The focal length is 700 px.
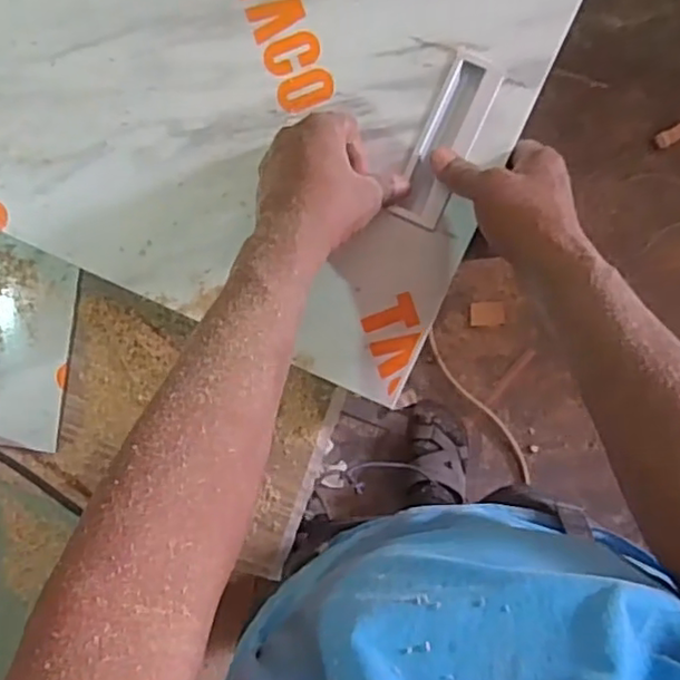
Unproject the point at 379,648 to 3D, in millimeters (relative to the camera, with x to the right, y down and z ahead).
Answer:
(16, 134, 295)

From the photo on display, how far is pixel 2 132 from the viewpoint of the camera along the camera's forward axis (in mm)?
559

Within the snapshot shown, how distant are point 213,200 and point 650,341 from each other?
328 mm

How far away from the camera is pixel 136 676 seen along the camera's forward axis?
25.2 cm

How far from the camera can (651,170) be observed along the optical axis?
1.405m

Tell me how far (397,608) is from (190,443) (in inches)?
4.83

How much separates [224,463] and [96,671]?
0.110 meters

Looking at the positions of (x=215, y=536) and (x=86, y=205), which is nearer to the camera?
(x=215, y=536)

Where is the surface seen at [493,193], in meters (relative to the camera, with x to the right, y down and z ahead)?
(0.101, -0.095, 0.482)

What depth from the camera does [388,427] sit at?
138.8 cm

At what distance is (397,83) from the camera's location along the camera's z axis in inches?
21.71

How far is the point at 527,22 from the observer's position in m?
0.545

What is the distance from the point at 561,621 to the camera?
29.8 cm

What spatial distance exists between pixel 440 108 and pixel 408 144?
36 millimetres

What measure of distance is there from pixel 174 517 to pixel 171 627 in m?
0.046

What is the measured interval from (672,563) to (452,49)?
391 millimetres

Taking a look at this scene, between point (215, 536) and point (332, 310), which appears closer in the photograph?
point (215, 536)

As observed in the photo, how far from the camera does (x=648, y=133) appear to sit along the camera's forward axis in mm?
1405

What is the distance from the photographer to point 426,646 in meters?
0.296

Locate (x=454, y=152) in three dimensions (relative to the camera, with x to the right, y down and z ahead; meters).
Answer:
(0.083, -0.136, 0.537)
